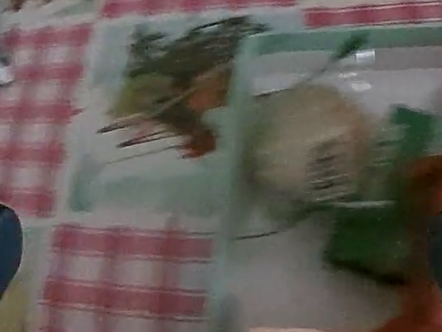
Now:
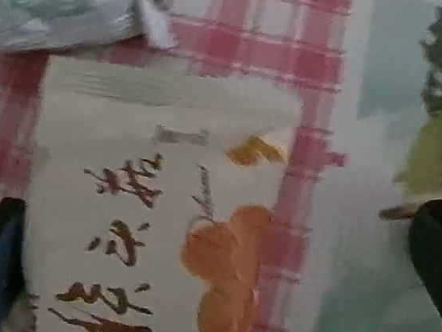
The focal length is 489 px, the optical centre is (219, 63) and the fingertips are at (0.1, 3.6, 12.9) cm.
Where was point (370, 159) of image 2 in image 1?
[93, 107]
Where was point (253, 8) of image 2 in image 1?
[47, 54]
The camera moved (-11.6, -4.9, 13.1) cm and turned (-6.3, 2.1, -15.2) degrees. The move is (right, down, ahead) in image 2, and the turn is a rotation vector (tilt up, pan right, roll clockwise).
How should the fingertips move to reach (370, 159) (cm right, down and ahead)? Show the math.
Same point in image 1: (93, 107)
Lens distortion: small
Corrected for the turn = (93, 107) rotated by (6.3, -2.1, 15.2) degrees = (74, 17)
Shift in x = 74 - 370 = -296 px
Pixels from centre = 74 - 219 = -145 px
Depth = (focal length * move right - pixels from centre * move ahead) / shift = (489 * (-11.6) - (-145) * 13.1) / (-296) = (-5672.4 - (-1899.5)) / (-296) = -3772.9 / (-296) = 12.7 cm
Right of the camera ≈ 4.1 cm
Down from the camera ≈ 2.6 cm
Offset = (right, down, depth) - fingertips = (4.1, 2.6, 12.7) - (0.1, 3.6, 12.9) = (4.0, -1.0, -0.2) cm
Would closing now pinch that exact spot? maybe
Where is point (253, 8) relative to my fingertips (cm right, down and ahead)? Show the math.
Same point in image 1: (47, 54)
Lens distortion: small
Corrected for the turn = (47, 54) rotated by (6.3, -2.1, 15.2) degrees = (40, -49)
Shift in x = 40 - 253 = -213 px
Pixels from centre = 40 - 219 = -179 px
Depth = (focal length * move right - pixels from centre * move ahead) / shift = (489 * (-11.6) - (-179) * 13.1) / (-213) = (-5672.4 - (-2344.9)) / (-213) = -3327.5 / (-213) = 15.6 cm
Right of the camera = (x - centre x) * depth / focal length = (253 - 219) * 15.6 / 489 = 1.1 cm
Down from the camera = (y - centre y) * depth / focal length = (8 - 63) * 15.6 / 489 = -1.8 cm
Offset = (right, down, depth) - fingertips = (1.1, -1.8, 15.6) - (0.1, 3.6, 12.9) = (1.0, -5.4, 2.7) cm
Would closing now pinch that exact spot? no
